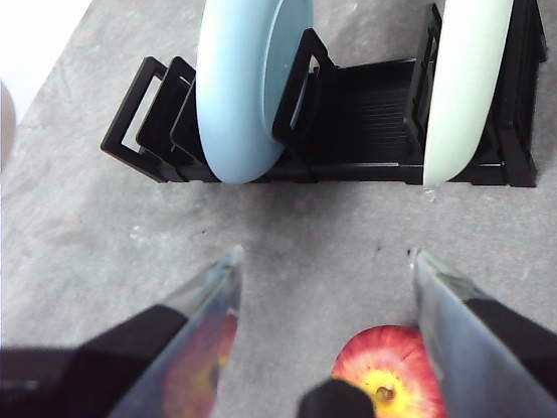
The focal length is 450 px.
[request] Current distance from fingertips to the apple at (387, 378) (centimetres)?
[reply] 14 centimetres
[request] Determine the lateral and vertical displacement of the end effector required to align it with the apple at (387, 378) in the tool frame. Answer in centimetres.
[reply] right 3 centimetres, down 11 centimetres
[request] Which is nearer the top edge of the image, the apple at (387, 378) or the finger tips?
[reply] the finger tips
